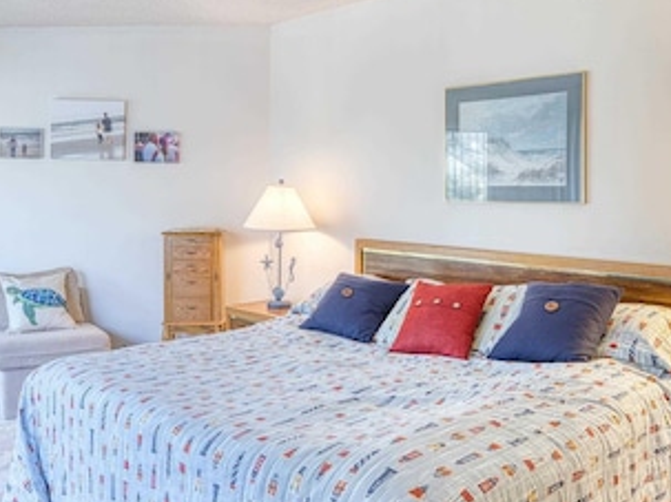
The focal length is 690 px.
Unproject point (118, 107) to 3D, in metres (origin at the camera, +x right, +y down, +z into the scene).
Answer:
(-1.59, -1.06, 4.87)

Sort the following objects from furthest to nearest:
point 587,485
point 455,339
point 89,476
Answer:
point 455,339
point 89,476
point 587,485

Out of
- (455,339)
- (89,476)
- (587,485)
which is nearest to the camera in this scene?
(587,485)

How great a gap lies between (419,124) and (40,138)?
278 centimetres

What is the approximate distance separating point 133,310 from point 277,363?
8.24ft

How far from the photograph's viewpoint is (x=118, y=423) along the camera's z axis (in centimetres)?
223

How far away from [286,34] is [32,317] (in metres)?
2.58

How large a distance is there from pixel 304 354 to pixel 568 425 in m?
1.20

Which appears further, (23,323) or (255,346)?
(23,323)

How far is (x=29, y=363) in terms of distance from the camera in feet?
13.4

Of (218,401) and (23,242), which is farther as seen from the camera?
(23,242)

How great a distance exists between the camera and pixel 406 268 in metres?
4.01

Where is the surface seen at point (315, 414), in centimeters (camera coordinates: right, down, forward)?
(-7, 50, 213)

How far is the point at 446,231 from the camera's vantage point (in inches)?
154

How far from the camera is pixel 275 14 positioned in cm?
454

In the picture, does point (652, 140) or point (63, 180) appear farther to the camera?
point (63, 180)

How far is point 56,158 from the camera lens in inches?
192

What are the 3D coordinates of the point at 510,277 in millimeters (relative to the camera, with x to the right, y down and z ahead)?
(883, 127, 3560)

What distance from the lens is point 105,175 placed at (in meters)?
4.92

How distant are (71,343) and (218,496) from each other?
2745mm

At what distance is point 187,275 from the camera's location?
4.71 meters

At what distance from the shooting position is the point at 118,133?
4883 millimetres

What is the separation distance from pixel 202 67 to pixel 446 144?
201cm
